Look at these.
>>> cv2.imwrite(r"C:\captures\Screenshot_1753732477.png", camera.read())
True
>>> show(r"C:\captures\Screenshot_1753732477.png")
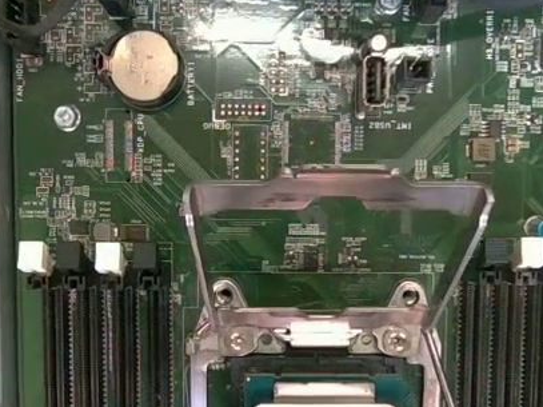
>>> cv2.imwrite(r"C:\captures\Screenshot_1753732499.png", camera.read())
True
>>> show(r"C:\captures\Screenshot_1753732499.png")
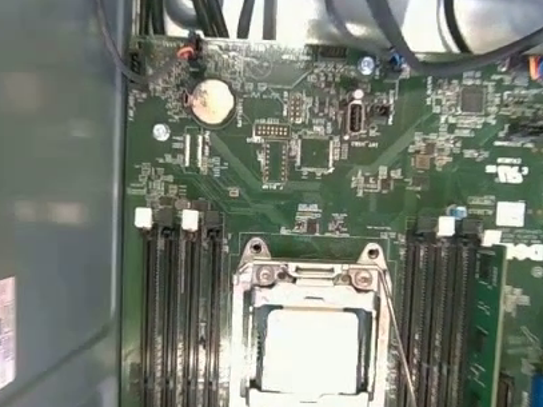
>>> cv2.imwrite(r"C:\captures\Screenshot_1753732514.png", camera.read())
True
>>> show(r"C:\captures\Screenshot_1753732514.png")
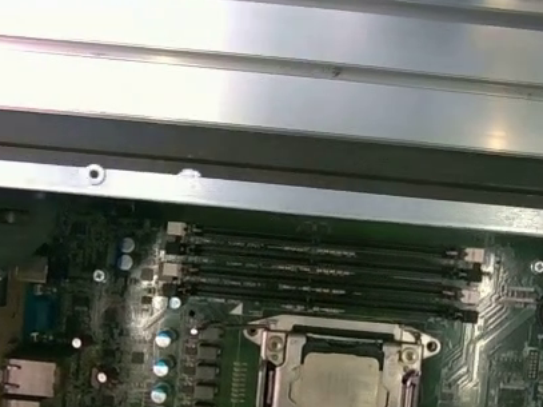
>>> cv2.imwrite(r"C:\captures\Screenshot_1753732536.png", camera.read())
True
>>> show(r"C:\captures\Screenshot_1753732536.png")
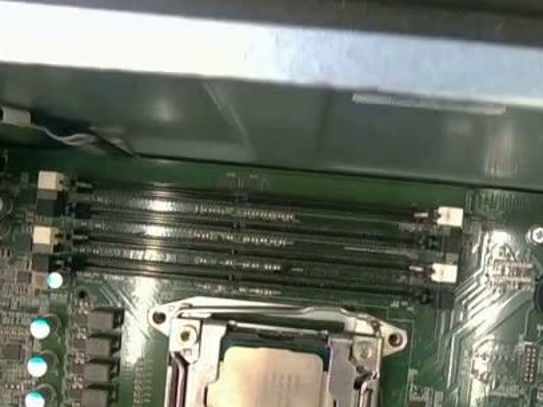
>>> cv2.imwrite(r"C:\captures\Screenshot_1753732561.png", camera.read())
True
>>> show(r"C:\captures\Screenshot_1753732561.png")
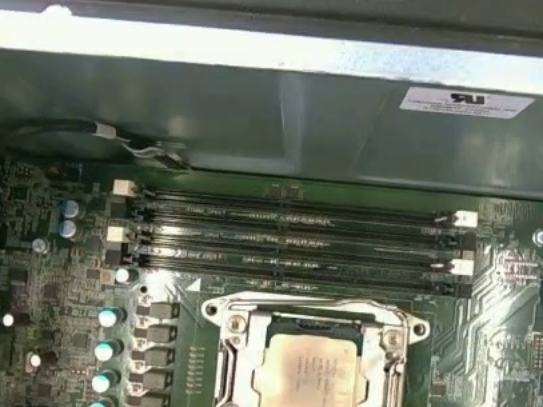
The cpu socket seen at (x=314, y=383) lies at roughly 227 mm from the camera.
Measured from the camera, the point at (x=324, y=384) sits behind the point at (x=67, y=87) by 60 mm.
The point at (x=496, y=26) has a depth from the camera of 95 mm.
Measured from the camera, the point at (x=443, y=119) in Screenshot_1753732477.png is 161 mm away.
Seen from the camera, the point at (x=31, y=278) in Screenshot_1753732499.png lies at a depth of 165 mm.
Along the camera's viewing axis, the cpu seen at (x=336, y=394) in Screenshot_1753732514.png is 265 mm out.
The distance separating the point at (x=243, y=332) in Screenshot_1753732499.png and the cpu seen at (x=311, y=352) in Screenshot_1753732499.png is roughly 34 mm.
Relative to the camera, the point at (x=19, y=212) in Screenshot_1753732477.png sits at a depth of 161 mm.
